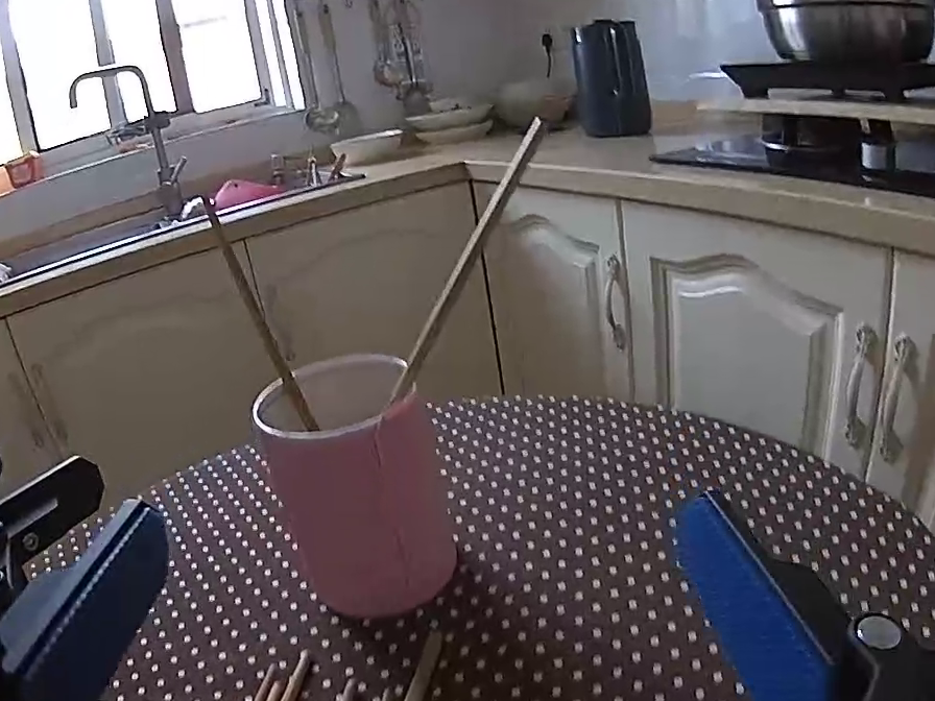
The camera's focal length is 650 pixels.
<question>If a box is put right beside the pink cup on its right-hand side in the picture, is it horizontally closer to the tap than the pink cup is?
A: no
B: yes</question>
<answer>A</answer>
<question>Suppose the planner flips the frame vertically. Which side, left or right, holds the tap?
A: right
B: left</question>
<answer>B</answer>
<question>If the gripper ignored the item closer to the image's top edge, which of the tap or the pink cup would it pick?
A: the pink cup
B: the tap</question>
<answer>A</answer>
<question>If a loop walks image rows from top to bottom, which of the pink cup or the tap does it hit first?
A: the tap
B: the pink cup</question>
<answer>A</answer>
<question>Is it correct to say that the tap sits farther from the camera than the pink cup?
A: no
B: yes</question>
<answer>B</answer>
